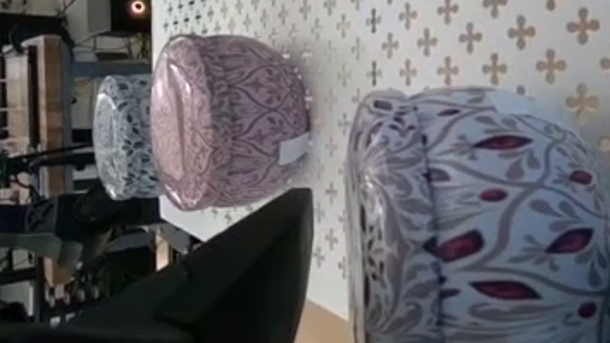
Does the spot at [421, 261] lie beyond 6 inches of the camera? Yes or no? no
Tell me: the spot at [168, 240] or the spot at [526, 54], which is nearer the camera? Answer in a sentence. The spot at [526, 54] is nearer the lens.
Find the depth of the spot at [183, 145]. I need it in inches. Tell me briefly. Roughly 7.6 inches.
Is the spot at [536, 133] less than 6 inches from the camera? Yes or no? yes
